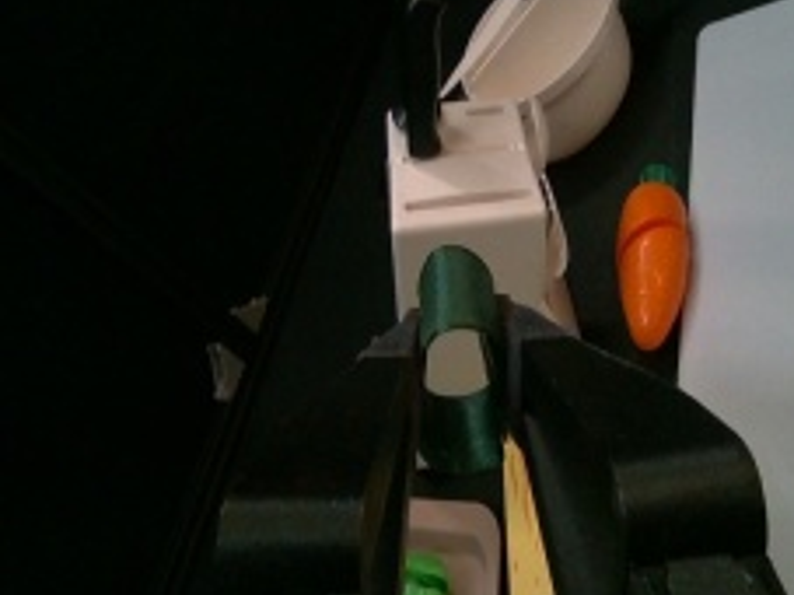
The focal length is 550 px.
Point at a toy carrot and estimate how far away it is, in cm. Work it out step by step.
Pixel: (655, 236)
Edges: (617, 257), (687, 257)
Size in pixels = 687 - 617 = 70 px
True size ≈ 3.5 cm
Depth = focal length × true size / size in pixels = 550 × 3.5 / 70 = 27.5 cm
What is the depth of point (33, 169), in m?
0.38
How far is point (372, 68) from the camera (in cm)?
66.5
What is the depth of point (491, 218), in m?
0.23
